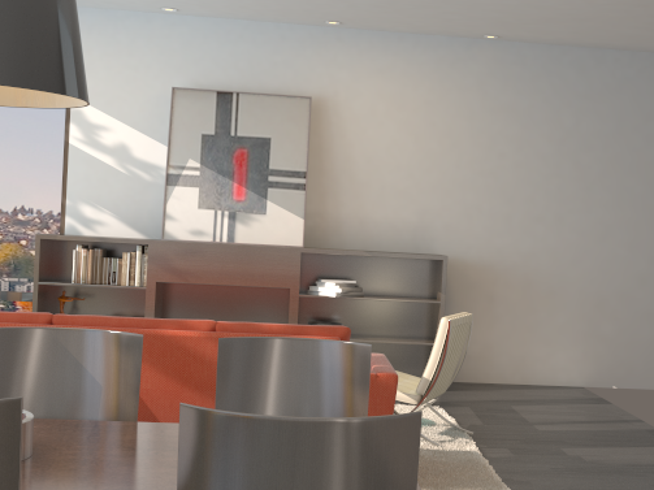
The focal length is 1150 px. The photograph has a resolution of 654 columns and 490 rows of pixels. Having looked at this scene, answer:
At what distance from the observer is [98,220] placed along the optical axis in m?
10.4

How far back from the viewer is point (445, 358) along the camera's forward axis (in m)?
7.01

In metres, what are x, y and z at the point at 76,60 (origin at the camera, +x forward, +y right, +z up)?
(2.90, -0.60, 0.45)

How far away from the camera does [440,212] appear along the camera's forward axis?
34.4ft

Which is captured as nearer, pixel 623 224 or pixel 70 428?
pixel 70 428

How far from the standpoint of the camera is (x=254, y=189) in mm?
10157

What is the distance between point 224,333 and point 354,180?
5008mm

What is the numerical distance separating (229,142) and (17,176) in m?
1.89

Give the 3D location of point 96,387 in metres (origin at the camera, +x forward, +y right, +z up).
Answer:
(3.69, -0.71, -0.45)

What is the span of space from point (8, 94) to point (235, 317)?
21.8ft

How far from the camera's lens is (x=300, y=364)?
3.73 m

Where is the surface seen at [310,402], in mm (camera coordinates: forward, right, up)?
(3710, -52, -503)

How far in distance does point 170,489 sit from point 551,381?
8250 millimetres

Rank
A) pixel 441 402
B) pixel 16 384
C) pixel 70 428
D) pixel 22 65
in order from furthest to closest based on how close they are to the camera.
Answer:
pixel 441 402 → pixel 16 384 → pixel 70 428 → pixel 22 65

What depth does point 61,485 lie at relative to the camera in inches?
105

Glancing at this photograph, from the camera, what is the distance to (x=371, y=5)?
30.6 feet

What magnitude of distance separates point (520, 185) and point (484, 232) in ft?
1.80

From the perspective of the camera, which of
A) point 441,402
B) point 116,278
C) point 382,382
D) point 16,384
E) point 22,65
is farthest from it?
point 116,278

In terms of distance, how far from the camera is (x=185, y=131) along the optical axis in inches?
402

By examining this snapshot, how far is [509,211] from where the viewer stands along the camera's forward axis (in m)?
10.5

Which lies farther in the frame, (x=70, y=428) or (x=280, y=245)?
(x=280, y=245)

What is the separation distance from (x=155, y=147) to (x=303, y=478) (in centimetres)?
848

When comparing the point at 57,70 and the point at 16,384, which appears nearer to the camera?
the point at 57,70
